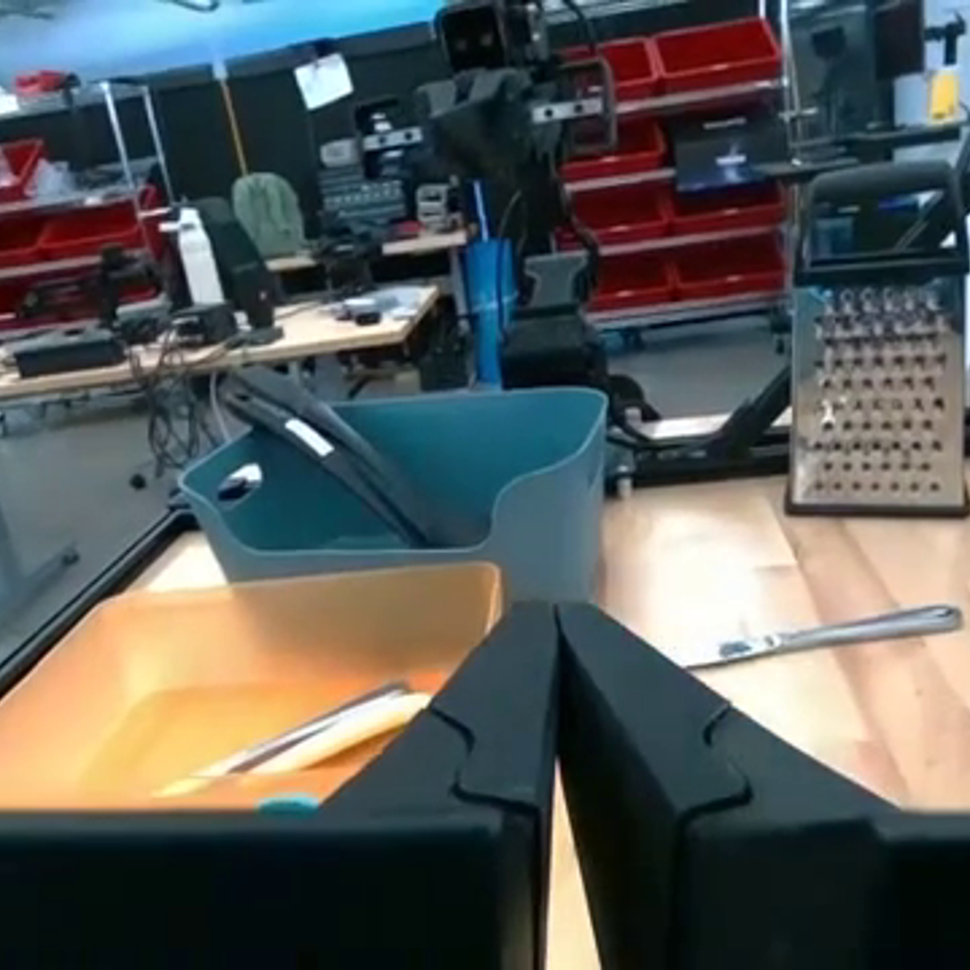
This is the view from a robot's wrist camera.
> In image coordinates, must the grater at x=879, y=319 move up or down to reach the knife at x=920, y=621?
Down
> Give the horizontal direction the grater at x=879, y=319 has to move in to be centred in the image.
Left
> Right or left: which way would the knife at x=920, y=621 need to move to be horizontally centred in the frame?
Left
